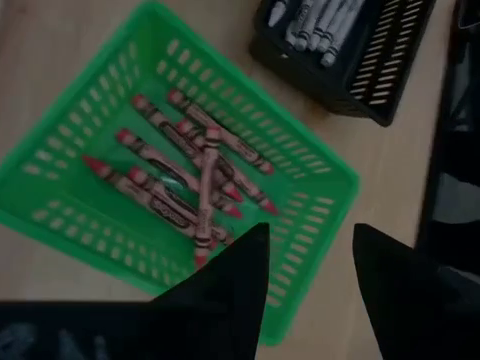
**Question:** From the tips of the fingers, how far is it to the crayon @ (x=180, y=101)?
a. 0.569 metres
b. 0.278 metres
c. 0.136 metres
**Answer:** c.

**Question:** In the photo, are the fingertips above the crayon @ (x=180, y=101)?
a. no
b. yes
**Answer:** a.

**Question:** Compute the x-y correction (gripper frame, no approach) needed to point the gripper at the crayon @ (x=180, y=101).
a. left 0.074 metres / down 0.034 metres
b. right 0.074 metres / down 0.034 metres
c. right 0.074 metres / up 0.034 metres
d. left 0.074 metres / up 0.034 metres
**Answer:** d.

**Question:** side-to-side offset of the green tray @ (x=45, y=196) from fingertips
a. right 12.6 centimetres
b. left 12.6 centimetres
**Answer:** b.

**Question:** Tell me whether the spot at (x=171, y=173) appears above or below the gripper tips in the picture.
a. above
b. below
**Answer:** a.

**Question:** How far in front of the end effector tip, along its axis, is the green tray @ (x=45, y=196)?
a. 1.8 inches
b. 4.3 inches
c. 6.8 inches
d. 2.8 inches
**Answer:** a.

